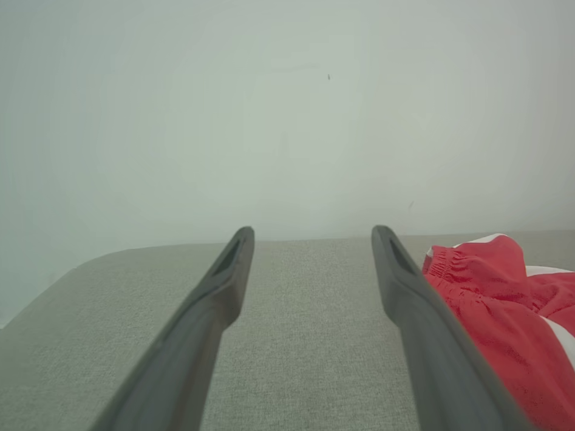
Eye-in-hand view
Q1. Where along the depth axis is the shorts at pixel (534, 319), counting from the camera? Answer in centimetres.
A1. 18.1

Q2. Guess how far point (305, 78) is from the lens. Answer in centimetres.
A2. 52.3

Q3. Could you work out the distance between the shorts at pixel (534, 319) and point (340, 212)? Answer in centimetres.
A3. 43.9

